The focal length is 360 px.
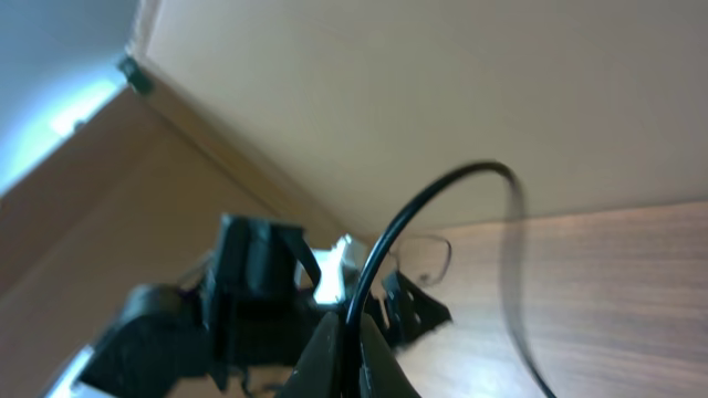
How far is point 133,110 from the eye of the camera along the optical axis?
86.5 centimetres

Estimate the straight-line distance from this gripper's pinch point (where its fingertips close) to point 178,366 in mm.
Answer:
207

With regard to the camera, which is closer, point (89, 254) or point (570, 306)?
point (570, 306)

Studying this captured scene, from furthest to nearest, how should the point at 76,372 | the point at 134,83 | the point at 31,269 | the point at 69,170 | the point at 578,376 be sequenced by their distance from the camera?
the point at 134,83 > the point at 69,170 > the point at 31,269 > the point at 578,376 > the point at 76,372

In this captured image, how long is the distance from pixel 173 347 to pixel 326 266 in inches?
6.24

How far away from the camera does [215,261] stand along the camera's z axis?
267 millimetres

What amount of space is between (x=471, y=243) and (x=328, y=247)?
0.462 metres

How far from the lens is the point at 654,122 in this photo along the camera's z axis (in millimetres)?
443

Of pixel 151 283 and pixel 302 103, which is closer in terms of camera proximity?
pixel 302 103

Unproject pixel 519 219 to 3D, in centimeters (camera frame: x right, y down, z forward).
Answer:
(33.3, 4.2, 70.4)

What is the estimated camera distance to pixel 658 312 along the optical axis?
1.456 feet

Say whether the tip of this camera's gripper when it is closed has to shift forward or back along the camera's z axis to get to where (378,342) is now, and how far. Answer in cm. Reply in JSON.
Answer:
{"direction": "back", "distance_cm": 2.1}

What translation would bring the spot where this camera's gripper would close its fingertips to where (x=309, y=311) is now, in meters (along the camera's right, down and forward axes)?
(-0.034, 0.060, 0.206)

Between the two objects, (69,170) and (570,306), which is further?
(69,170)

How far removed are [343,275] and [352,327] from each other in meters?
0.274

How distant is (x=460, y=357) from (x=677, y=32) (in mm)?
518

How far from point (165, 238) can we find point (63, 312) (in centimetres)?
24.4

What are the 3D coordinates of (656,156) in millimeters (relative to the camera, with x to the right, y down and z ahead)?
(412, -56, 477)

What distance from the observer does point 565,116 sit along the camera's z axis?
1.612 feet

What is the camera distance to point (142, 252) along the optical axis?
839 mm

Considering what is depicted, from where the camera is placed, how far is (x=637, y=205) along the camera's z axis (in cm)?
55.1

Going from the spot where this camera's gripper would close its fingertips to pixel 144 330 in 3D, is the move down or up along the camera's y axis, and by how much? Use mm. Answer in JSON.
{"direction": "down", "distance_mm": 52}

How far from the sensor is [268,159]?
3.293ft

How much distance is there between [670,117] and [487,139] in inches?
8.95

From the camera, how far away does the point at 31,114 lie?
5.492ft

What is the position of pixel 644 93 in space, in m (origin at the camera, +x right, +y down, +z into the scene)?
(0.350, -0.125, 0.422)

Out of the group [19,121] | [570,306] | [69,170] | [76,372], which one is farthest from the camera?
[19,121]
